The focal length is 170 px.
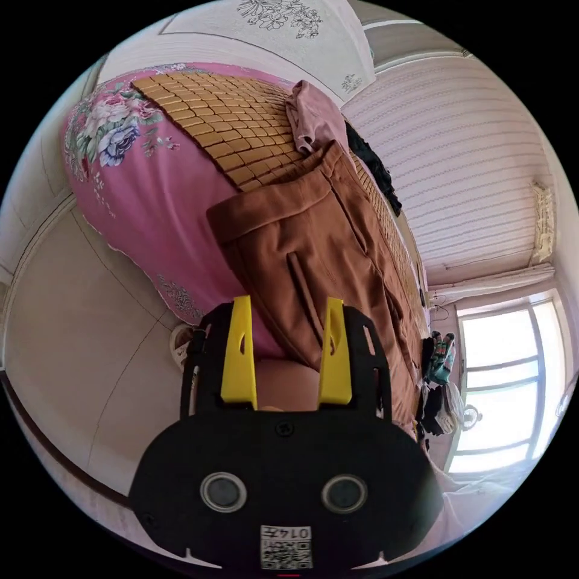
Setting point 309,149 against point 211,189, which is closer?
point 211,189

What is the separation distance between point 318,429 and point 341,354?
0.127ft

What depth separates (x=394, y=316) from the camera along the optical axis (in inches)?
15.26

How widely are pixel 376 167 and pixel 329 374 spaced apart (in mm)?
1120

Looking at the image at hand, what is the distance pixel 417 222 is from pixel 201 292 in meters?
2.251

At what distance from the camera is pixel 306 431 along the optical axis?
0.045 m

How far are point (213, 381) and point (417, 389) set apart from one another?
111.9cm

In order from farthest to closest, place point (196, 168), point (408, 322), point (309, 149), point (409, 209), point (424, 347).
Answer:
point (409, 209) > point (424, 347) > point (408, 322) > point (309, 149) > point (196, 168)

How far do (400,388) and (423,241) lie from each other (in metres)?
2.013

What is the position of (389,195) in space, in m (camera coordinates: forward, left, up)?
(0.903, -0.657, 0.668)

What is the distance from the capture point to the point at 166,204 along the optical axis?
12.3 centimetres

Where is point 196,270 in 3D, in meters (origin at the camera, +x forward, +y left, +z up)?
(0.150, 0.093, 0.025)

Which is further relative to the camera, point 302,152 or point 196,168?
point 302,152

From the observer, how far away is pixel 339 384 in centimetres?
6.5

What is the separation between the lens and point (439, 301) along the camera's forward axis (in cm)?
177.7

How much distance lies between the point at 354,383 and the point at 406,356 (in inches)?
23.11

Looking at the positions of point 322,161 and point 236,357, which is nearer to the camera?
point 236,357

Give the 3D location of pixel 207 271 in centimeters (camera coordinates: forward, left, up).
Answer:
(15.4, 8.3, 2.4)

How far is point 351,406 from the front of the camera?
0.192 ft

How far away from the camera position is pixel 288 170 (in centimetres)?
23.3

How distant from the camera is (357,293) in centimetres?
25.2

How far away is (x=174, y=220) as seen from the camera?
0.130m

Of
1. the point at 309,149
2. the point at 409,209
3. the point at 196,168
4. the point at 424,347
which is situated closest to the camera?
the point at 196,168
